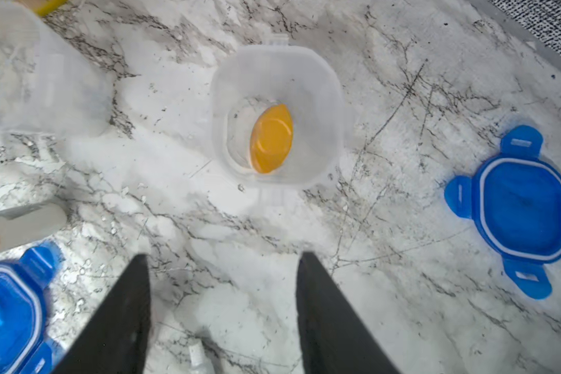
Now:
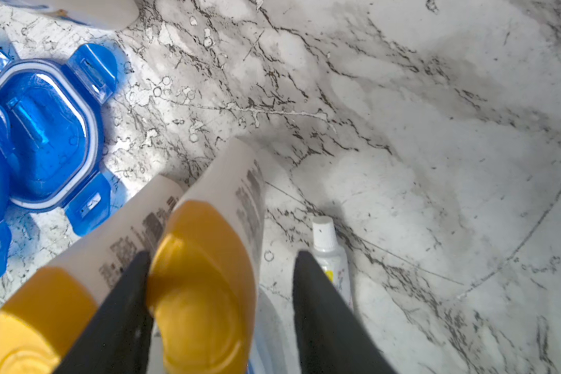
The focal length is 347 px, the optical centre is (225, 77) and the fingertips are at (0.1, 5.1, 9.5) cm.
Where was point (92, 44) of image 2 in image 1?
[35, 246]
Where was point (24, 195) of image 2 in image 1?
out of view
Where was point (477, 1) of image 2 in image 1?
[264, 181]
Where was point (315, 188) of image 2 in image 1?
[191, 319]
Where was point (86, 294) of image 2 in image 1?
out of view
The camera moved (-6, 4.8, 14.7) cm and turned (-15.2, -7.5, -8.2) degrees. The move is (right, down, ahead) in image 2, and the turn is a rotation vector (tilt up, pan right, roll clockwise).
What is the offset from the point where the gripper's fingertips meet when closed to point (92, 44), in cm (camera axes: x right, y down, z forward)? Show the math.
Match in image 1: (35, 246)
Lens distortion: small, but non-square pixels can throw off triangulation
Depth ≈ 20.3 cm
Right of the camera = (x - centre x) · depth / focal length = (92 - 225) · 20.3 / 347 = -7.8 cm
Down from the camera = (y - centre y) · depth / focal length = (44 - 77) · 20.3 / 347 = -1.9 cm
From the fingertips = (right, down, depth) - fingertips = (-7.8, -1.9, 20.3) - (0.1, 5.1, 9.5) = (-7.9, -7.0, 10.8) cm
Would the fingertips close on that exact spot? no
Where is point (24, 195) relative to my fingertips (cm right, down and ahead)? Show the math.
Match in image 1: out of view, so can't triangulate
Depth ≈ 21.2 cm
Right of the camera ≈ -12.3 cm
Down from the camera ≈ 6.7 cm
From the fingertips = (right, down, depth) - fingertips = (-12.3, 6.7, 21.2) - (0.1, 5.1, 9.5) = (-12.4, 1.6, 11.7) cm
Would the fingertips close on that exact spot? no
